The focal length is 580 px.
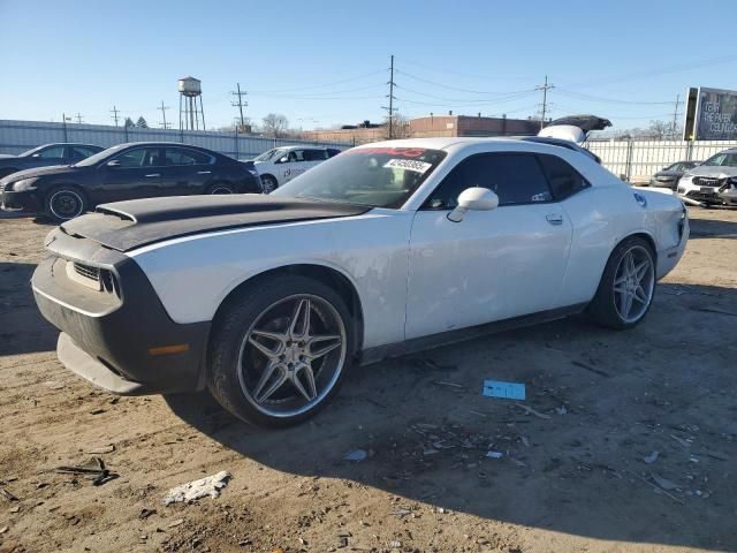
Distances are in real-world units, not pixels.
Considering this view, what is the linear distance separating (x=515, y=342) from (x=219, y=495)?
109 inches

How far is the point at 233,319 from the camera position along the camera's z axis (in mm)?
2836

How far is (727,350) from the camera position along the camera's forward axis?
4582mm

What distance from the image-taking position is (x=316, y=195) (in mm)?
4031

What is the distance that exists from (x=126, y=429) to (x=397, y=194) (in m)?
2.09

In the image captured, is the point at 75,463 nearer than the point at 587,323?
Yes

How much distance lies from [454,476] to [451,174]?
1.92 metres

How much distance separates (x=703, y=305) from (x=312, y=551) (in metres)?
5.22

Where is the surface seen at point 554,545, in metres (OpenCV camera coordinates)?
(0.74, 1.07, 2.31)

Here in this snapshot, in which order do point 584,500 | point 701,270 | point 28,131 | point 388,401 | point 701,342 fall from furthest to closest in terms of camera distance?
point 28,131
point 701,270
point 701,342
point 388,401
point 584,500

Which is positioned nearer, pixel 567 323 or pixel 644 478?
pixel 644 478

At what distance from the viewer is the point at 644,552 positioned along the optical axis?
7.49 ft

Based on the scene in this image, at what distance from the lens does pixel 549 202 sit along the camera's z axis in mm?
4328

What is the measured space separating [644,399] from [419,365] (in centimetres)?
145

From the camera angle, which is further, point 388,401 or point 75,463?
point 388,401

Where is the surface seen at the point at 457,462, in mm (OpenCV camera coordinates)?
(442, 922, 2881)

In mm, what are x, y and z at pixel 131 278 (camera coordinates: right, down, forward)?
(-1062, 8, 2607)

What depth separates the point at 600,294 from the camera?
15.5 ft

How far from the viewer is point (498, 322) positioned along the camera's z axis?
4039mm

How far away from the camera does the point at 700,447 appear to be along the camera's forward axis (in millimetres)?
3068

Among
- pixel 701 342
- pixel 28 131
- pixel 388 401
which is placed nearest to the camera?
pixel 388 401

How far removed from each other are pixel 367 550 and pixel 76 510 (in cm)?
125

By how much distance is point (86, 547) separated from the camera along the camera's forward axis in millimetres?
2236
